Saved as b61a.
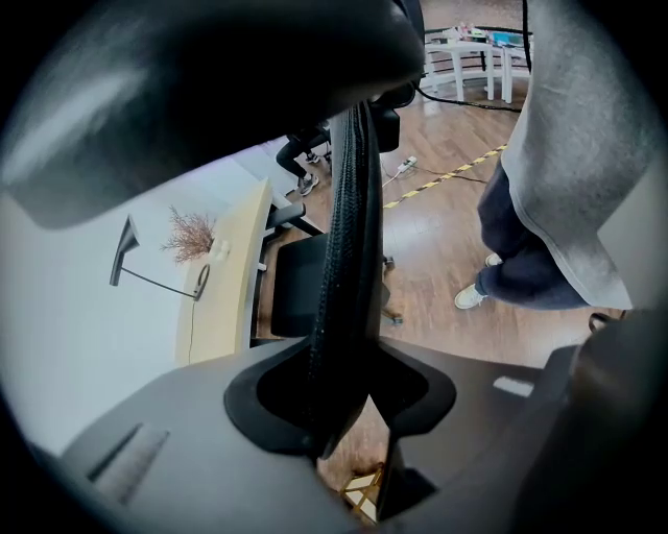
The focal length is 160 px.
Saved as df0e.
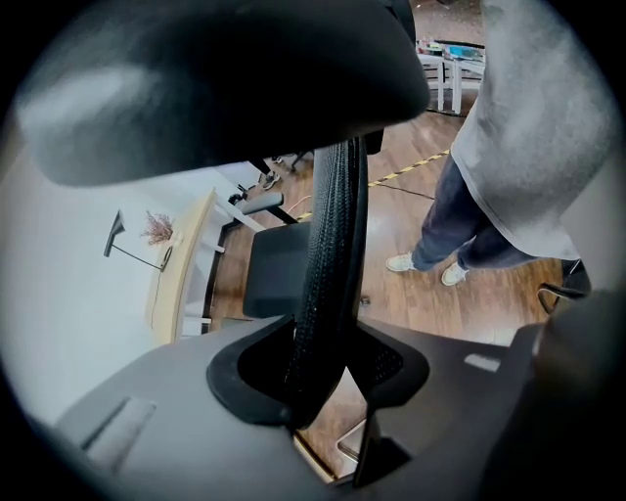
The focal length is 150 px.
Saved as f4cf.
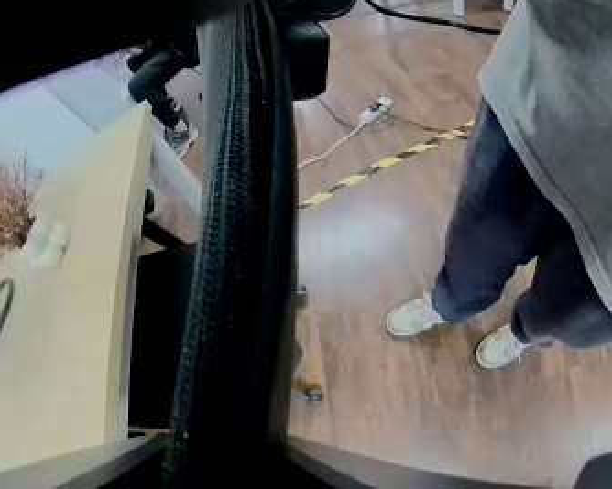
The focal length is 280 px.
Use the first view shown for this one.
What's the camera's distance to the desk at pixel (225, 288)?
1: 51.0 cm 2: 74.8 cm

1: 51.0 cm

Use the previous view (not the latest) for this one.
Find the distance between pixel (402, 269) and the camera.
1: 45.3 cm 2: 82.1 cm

2: 82.1 cm

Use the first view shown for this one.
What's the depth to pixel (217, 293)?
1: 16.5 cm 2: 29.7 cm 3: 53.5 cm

3: 53.5 cm

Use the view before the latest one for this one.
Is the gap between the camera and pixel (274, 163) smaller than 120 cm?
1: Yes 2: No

2: No

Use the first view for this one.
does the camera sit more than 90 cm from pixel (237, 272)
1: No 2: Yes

1: No

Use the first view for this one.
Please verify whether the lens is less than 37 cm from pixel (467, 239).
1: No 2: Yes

1: No

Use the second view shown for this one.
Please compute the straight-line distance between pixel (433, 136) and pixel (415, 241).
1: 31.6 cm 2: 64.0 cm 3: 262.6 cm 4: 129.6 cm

4: 129.6 cm

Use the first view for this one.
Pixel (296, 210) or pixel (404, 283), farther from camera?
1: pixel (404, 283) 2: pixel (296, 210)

1: pixel (404, 283)

